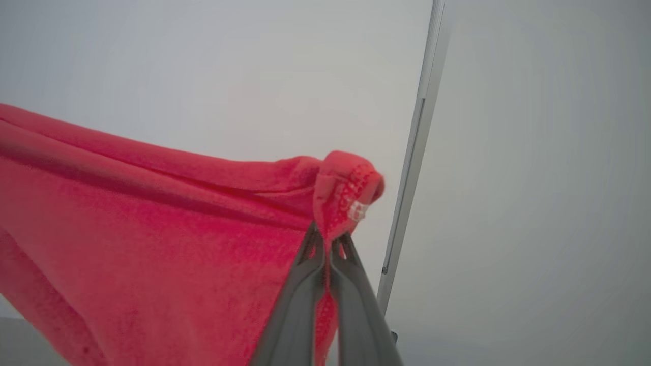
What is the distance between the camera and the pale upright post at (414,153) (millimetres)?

450

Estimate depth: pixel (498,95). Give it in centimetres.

42.2

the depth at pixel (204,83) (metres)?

0.413

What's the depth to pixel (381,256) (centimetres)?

52.0

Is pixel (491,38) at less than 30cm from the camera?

no

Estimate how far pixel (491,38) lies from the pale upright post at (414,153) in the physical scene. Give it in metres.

0.217

